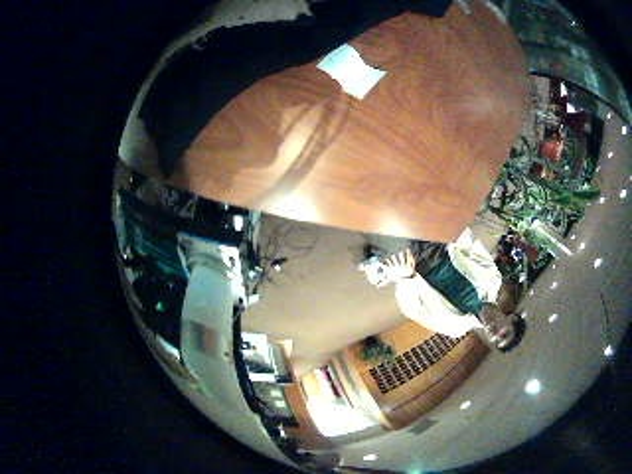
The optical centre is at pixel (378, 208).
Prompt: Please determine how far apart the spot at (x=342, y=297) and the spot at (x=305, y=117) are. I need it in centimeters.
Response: approx 199.2 cm

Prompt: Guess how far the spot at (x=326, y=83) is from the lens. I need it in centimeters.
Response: That's 10.0 cm.

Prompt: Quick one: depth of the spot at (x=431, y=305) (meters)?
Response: It's 0.637 m away.

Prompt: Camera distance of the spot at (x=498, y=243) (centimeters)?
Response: Its depth is about 418.3 cm.

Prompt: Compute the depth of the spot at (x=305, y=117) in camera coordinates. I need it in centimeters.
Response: 10.8 cm, roughly.

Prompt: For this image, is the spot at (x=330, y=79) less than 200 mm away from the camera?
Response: yes

